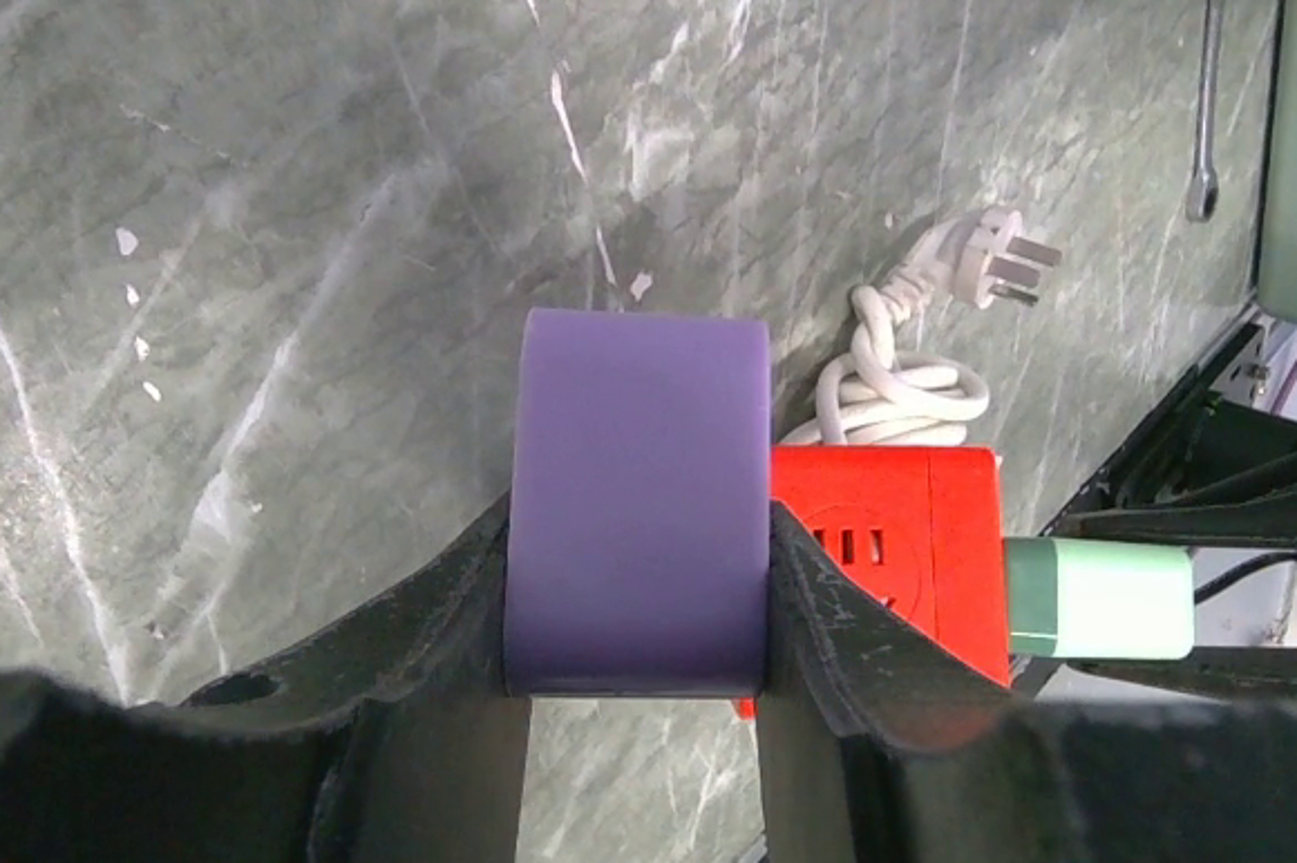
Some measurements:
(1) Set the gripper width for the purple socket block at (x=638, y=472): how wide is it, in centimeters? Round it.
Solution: Around 3 centimeters across.
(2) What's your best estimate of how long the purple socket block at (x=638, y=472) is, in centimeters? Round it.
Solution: 5 centimeters.
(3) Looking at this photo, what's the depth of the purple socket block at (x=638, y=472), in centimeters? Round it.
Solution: 12 centimeters, roughly.
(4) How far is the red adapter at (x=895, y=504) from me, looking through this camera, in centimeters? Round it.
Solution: Roughly 21 centimeters.
